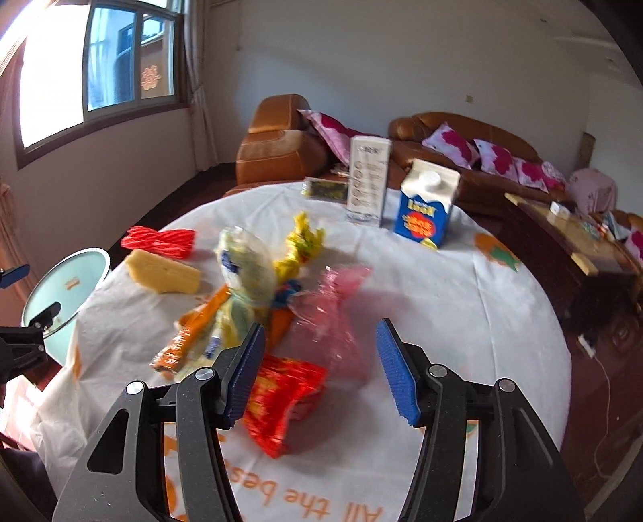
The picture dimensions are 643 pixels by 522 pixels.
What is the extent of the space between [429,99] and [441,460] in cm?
299.5

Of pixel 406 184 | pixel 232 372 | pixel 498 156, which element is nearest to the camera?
pixel 232 372

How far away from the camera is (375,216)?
36.5cm

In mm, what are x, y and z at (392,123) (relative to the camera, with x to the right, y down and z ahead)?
(781, -1468, 2210)

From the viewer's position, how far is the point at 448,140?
1829 mm

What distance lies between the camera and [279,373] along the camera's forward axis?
0.150m

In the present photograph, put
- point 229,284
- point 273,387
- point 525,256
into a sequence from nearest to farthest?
point 273,387 → point 229,284 → point 525,256

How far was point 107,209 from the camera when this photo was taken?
1.156 metres

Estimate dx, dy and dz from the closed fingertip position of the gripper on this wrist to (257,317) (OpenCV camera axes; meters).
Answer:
(-0.047, 0.004, 0.052)

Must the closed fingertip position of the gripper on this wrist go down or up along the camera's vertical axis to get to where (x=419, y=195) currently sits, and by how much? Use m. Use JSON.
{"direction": "up", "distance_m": 0.129}

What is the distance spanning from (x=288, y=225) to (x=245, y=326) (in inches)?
8.68

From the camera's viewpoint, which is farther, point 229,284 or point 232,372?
point 229,284

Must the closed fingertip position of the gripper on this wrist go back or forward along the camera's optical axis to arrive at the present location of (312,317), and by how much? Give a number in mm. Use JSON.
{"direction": "forward", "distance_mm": 48}

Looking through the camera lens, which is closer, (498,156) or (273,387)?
(273,387)

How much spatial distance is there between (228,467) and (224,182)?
262.7 cm

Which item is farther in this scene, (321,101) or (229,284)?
(321,101)

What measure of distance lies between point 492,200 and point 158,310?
7.501 ft

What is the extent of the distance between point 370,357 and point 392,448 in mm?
81

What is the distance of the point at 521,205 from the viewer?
3.604ft

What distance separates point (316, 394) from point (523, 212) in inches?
62.14

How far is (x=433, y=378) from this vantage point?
6.8 cm

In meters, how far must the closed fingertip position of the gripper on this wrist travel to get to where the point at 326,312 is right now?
0.051

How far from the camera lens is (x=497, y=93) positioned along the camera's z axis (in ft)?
6.140

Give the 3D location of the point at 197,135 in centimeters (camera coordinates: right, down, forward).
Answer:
(-123.1, -131.5, 208.8)

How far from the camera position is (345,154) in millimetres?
1392

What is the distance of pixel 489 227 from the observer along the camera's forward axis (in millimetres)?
1700

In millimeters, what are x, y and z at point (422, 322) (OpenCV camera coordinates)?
(102, 57, 222)
